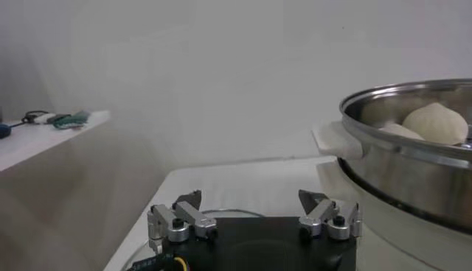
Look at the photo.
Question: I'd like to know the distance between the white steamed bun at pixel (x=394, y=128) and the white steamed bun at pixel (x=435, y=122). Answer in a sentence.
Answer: It comes to 9.7 cm.

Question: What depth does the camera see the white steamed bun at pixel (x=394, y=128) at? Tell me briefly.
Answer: Looks like 29.2 cm.

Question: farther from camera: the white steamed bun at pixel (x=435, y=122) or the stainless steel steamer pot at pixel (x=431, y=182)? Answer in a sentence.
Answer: It's the white steamed bun.

